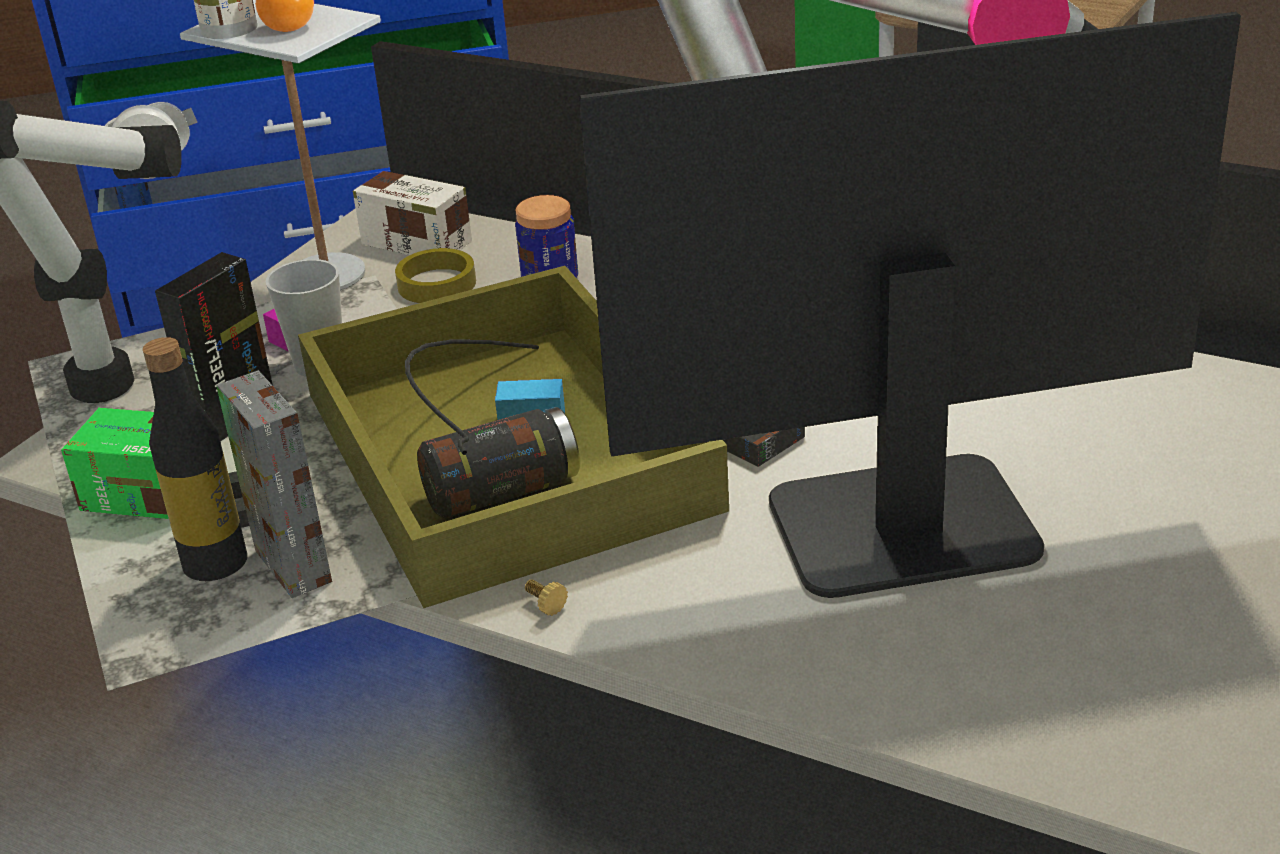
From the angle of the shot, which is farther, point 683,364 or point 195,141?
point 195,141

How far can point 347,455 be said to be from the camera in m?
1.651

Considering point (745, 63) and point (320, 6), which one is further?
point (320, 6)

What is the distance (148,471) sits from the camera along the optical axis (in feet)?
5.194

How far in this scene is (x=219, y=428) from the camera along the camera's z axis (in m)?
1.714

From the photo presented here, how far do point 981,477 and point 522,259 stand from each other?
2.071 ft

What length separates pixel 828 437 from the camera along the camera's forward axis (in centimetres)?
166.0

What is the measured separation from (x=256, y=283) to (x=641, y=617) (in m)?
0.800

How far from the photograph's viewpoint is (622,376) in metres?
1.387

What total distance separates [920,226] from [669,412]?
25.8 cm

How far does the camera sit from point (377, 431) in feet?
5.623

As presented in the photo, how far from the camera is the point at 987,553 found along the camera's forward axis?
1476mm

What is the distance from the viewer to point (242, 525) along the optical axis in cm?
159.2

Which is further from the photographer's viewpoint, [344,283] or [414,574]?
[344,283]

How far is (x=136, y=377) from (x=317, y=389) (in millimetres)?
252

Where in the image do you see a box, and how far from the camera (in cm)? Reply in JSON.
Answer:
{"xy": [214, 328], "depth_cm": 167.1}

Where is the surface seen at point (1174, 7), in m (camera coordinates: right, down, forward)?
(1.379, -1.083, 4.329)

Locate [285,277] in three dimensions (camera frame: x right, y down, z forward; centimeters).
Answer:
(-38.2, -16.1, 180.8)
